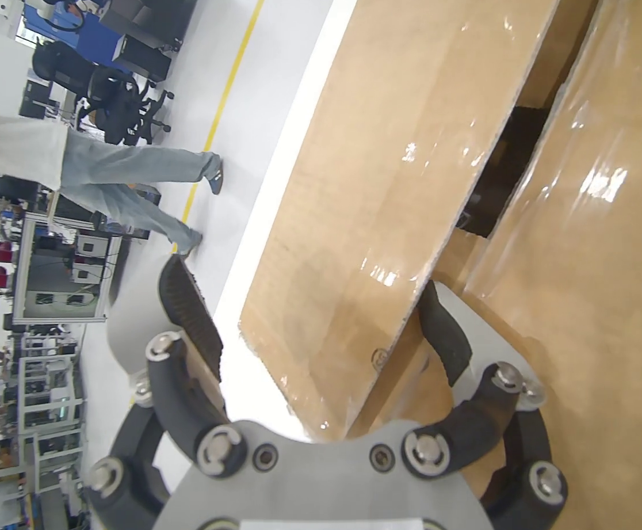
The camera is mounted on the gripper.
Pixel x=364, y=296 lies at roughly 130mm from the camera.
The estimated depth of pixel x=558, y=484 from the camera is 59mm.
The camera depth at pixel x=75, y=387 is 3680mm.
Measured from the camera, pixel x=89, y=21 is 2638mm away.
